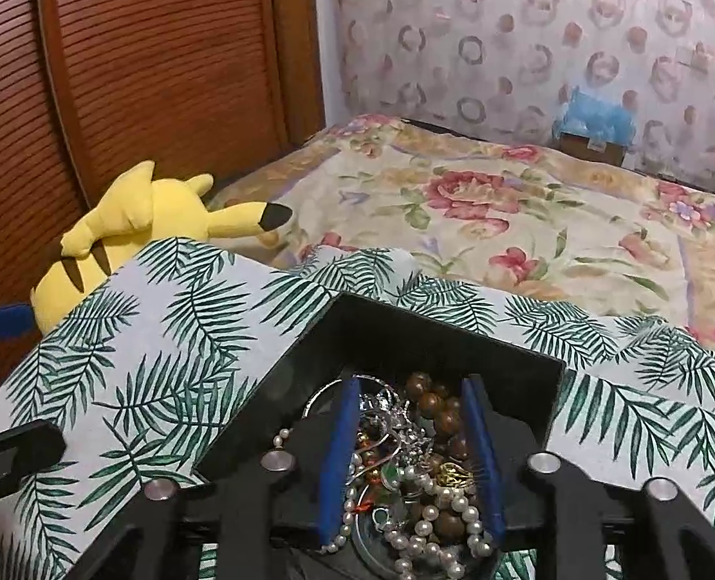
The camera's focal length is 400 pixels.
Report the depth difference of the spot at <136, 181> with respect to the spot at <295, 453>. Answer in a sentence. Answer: Subtracting the depth of the spot at <295, 453> from that of the spot at <136, 181> gives 20.6 inches.
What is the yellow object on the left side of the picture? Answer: A plush toy.
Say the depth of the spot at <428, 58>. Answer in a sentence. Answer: In camera coordinates, the spot at <428, 58> has a depth of 68.9 inches.
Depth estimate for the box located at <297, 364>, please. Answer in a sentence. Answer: The box located at <297, 364> is at a depth of 8.1 inches.
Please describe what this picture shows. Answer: A black gripper with blue-lined fingers is positioned over a dark open box of assorted jewelry on a leaf-patterned cloth, with a yellow plush toy and a floral-covered bed behind it.
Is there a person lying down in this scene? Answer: No, there is not.
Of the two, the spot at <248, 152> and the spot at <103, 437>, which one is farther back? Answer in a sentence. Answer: As for the spot at <248, 152> and the spot at <103, 437>, the farther away is the spot at <248, 152>.
